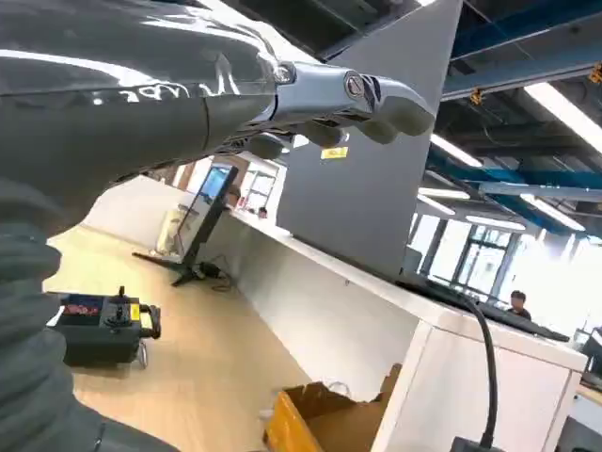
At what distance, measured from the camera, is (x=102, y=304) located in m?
0.66

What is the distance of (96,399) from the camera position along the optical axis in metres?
0.54

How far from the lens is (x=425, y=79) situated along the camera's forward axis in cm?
38.0

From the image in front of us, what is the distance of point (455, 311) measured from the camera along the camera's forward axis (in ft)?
1.19

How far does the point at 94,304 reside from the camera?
65.3 cm

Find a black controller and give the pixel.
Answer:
[102,325]
